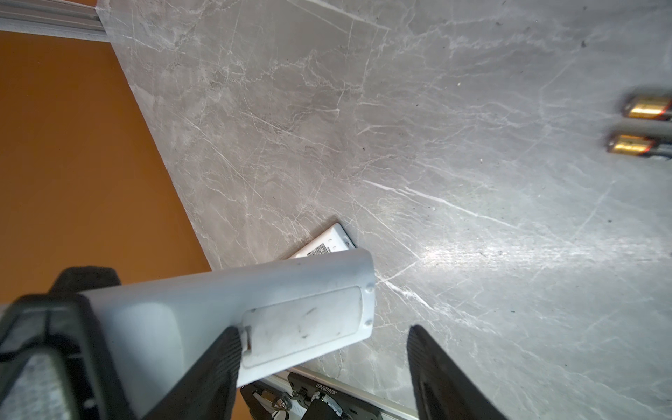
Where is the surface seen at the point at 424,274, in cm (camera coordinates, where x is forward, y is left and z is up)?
(22.5, -9.2, -6.3)

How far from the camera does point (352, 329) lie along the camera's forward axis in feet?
0.41

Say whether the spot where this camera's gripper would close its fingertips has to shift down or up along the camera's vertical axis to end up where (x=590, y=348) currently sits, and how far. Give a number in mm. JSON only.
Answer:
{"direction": "down", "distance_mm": 46}

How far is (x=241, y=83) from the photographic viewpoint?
11.16 inches

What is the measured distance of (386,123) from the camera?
200mm

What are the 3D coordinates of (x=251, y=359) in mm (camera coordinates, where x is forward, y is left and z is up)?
(100, 33, -62)

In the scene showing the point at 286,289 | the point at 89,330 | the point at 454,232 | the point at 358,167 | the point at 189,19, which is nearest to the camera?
the point at 89,330

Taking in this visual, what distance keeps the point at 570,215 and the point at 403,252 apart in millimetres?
120

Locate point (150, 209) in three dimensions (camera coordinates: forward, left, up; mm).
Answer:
(486, 367, -10)

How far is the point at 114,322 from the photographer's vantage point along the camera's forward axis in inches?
3.11

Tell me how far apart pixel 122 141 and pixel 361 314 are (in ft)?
1.88

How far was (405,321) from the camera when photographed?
0.26 metres

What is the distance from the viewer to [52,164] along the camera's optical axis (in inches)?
15.95

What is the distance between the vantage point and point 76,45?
442mm

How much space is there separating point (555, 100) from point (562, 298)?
0.13 m

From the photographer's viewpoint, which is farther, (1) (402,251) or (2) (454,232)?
(1) (402,251)

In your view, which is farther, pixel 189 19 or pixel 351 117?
pixel 189 19

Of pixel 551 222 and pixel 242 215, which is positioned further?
pixel 242 215

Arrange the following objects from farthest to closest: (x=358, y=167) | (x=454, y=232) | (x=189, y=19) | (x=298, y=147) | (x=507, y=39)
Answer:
(x=189, y=19)
(x=298, y=147)
(x=358, y=167)
(x=454, y=232)
(x=507, y=39)

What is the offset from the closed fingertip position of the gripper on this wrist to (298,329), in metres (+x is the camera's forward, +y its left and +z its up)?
(0.015, 0.013, -0.004)

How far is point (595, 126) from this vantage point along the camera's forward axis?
133 mm

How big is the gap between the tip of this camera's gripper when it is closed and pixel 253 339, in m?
0.03

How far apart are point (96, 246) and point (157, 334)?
19.92 inches

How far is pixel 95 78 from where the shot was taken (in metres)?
0.45

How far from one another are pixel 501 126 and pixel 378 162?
3.60 inches

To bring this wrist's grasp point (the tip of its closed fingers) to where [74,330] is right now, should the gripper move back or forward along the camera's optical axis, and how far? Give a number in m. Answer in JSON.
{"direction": "back", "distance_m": 0.024}

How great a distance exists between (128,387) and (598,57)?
0.25 m
